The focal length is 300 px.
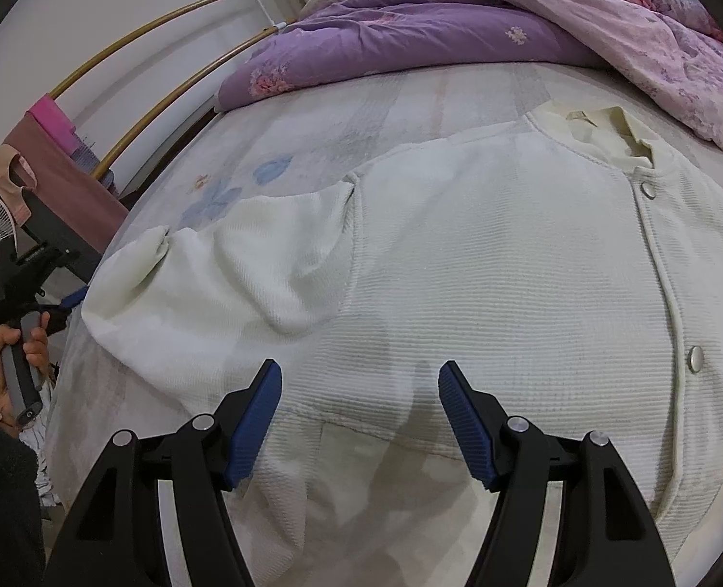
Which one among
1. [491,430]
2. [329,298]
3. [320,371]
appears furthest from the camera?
[329,298]

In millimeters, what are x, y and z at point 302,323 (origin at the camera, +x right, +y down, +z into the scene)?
(-39, 20, 193)

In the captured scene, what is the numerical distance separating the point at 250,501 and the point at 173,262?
0.238m

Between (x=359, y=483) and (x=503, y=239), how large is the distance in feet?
0.506

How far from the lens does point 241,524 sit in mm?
133

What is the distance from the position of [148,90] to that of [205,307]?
5.929 feet

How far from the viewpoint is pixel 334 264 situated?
193mm

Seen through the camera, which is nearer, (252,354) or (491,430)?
(491,430)

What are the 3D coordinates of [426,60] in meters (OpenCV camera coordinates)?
(0.109, -0.387, 0.373)

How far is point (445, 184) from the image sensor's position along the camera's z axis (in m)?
0.197

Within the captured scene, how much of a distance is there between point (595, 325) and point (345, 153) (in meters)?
0.287

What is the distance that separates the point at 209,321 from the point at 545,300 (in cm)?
23.0

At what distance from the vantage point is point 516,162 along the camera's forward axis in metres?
0.183

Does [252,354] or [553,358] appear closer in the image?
[553,358]

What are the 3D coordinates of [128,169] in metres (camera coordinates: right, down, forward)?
(-1.225, -0.648, 1.100)

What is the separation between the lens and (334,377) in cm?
14.7

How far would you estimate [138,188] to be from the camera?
3.096 ft

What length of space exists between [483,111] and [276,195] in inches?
10.15

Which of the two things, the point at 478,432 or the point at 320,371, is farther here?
the point at 320,371

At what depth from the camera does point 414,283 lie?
6.51 inches

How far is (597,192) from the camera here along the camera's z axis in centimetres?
14.7

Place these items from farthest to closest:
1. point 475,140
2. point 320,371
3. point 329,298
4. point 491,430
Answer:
point 475,140 > point 329,298 > point 320,371 > point 491,430

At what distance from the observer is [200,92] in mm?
1441
